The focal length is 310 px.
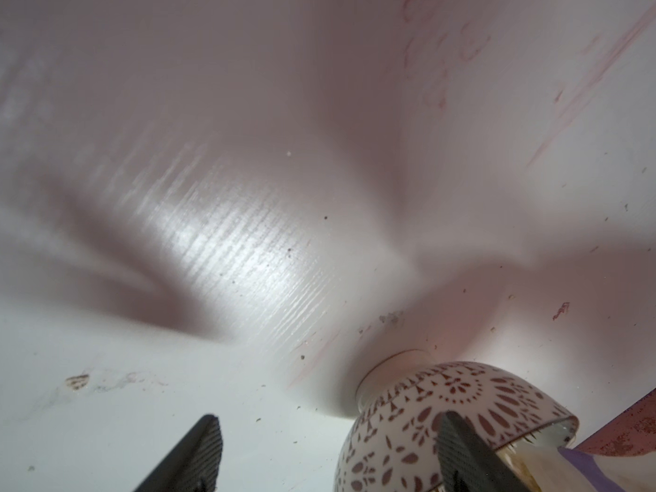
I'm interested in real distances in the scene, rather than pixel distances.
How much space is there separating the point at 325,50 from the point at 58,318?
3.81 inches

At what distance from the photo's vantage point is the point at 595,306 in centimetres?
22.9

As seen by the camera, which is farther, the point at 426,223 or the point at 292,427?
the point at 292,427

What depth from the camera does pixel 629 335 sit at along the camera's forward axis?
30.6 cm

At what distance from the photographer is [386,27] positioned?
0.251 ft

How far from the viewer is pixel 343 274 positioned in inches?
4.60

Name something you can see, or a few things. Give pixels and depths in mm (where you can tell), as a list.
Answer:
- breakfast bowl (410, 408): 121 mm
- purple-edged pouch (642, 477)

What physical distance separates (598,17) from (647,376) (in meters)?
0.593

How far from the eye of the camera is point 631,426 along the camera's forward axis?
0.602 metres

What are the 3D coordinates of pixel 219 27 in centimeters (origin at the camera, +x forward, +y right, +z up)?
(6.5, -2.2, 4.2)

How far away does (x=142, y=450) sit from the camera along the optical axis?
131mm

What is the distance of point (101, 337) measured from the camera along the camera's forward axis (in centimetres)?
9.5

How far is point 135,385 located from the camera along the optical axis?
0.110 metres

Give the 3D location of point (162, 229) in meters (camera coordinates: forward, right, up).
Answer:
(0.084, -0.044, 0.004)

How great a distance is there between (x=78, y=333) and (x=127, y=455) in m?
0.069

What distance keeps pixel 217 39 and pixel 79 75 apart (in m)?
0.027

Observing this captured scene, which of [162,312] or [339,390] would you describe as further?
[339,390]

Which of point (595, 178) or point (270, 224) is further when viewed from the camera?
point (595, 178)
